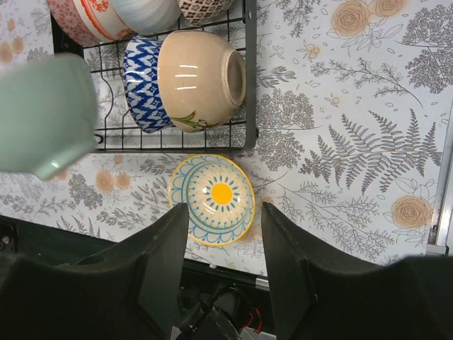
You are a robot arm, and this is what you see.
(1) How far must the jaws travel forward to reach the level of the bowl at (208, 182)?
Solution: Close to 16.8 cm.
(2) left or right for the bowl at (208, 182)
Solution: Hmm, left.
